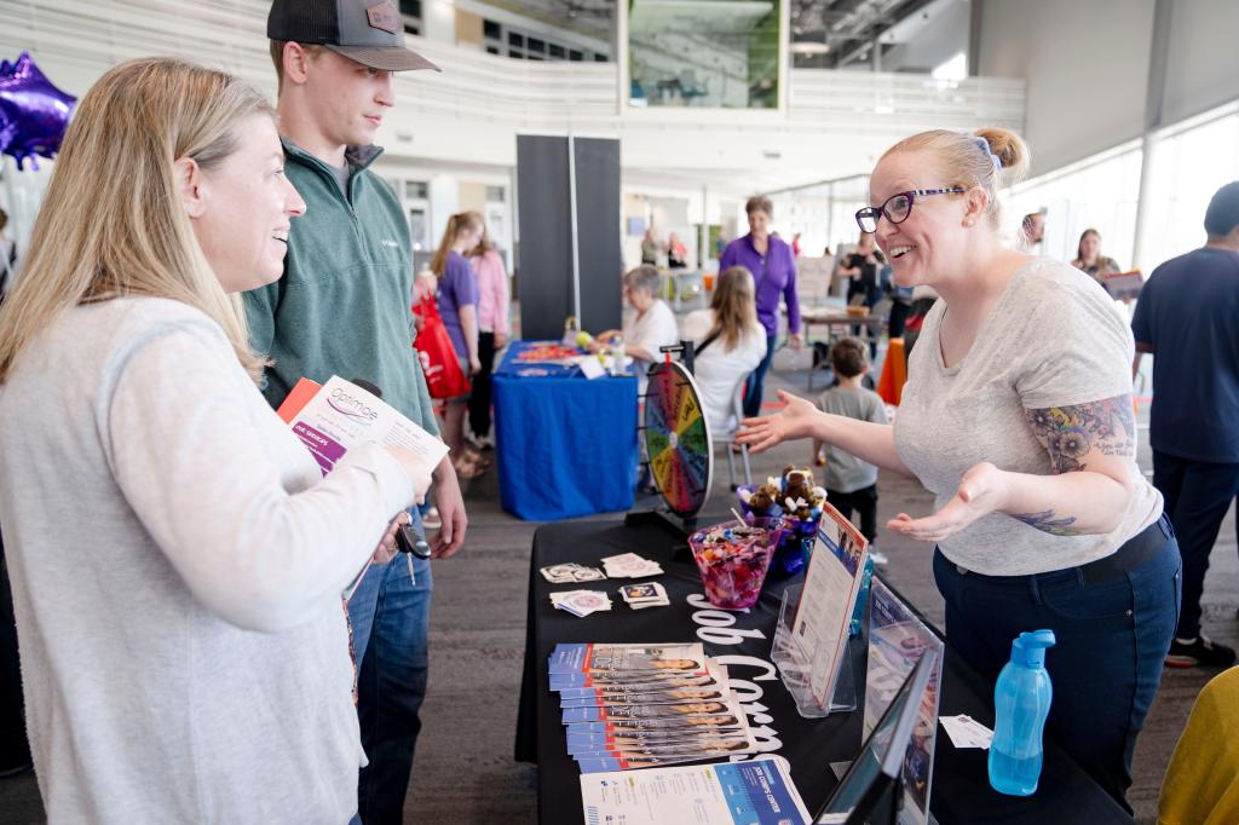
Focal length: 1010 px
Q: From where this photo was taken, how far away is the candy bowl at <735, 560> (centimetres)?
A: ~162 cm
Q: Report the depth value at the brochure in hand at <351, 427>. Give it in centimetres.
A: ~122 cm
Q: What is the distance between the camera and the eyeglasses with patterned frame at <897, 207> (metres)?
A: ~1.42 m
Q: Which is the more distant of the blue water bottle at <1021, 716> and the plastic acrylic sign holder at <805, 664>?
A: The plastic acrylic sign holder
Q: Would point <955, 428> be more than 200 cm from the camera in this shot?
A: No
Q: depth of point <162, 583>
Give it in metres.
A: ~0.97 m
